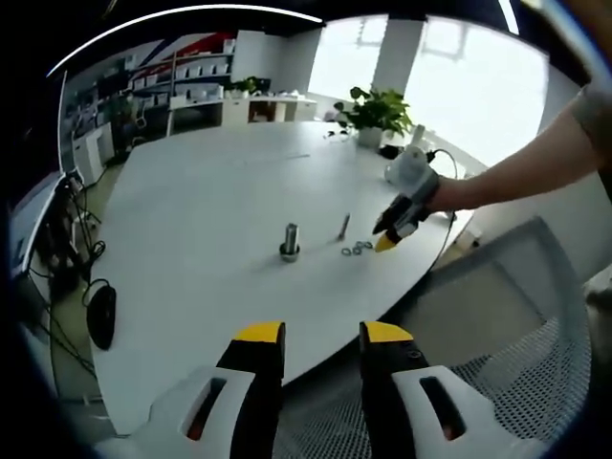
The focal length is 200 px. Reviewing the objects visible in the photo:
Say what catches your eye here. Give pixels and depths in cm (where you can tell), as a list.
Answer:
- washers (356,250): 39.5 cm
- potted plant (375,112): 85.6 cm
- black mouse (100,316)

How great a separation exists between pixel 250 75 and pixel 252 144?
478.9 centimetres

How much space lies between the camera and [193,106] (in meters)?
3.250

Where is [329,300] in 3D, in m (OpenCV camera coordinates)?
(0.015, 0.103, 0.301)

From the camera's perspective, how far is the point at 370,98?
0.848 meters

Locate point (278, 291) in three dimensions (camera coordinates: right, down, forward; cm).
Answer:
(-6.3, 8.8, 29.7)

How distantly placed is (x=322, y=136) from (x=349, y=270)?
88.9 centimetres

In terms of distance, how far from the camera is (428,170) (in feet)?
0.874

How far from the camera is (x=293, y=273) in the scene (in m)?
0.327

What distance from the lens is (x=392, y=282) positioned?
13.69 inches

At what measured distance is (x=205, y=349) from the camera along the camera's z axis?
0.664 ft

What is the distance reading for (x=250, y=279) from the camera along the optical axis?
0.301 m

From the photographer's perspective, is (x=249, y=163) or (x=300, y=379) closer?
(x=300, y=379)

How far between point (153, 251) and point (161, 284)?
0.283ft

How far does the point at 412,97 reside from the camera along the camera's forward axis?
78.79 inches

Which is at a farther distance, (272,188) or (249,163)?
(249,163)

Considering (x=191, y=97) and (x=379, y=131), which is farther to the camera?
(x=191, y=97)

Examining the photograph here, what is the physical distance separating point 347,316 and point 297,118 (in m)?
3.494
